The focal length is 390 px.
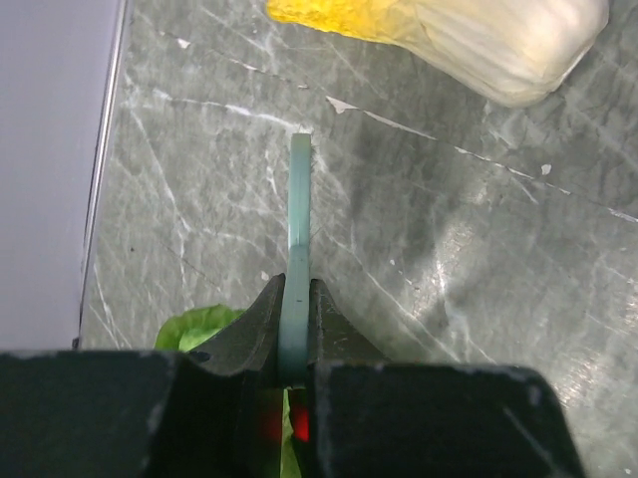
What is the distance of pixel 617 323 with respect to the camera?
24.9cm

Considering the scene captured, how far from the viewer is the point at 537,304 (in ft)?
0.888

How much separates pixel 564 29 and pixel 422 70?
0.111 meters

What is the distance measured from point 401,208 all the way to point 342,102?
0.101 m

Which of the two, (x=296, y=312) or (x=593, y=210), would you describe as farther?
(x=593, y=210)

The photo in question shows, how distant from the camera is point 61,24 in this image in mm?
417

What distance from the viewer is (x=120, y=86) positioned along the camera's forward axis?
0.460 meters

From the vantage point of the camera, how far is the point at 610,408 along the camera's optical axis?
0.847 feet

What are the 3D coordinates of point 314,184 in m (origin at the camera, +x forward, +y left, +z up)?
(0.347, 0.003, 0.050)

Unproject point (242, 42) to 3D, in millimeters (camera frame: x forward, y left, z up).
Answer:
(362, 70, 186)

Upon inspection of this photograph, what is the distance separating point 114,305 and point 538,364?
0.512m

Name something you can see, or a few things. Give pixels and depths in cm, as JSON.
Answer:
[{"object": "cabbage", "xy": [498, 41], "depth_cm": 20.0}, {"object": "table", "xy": [478, 280], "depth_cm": 28.8}]

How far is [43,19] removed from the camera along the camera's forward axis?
40.3cm

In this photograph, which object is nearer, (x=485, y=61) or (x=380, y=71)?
(x=485, y=61)

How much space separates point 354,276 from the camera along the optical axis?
0.341m

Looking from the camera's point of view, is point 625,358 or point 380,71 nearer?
point 625,358

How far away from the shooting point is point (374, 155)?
315mm

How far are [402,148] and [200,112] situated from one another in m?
0.220
